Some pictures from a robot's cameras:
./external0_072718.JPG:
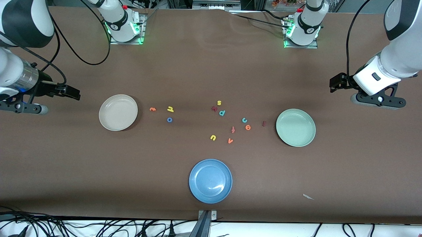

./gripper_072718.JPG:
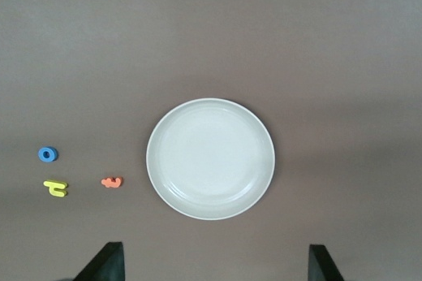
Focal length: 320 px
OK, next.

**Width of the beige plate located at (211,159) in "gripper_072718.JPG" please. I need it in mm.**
199 mm.

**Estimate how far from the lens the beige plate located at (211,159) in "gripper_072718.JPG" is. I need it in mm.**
507 mm.

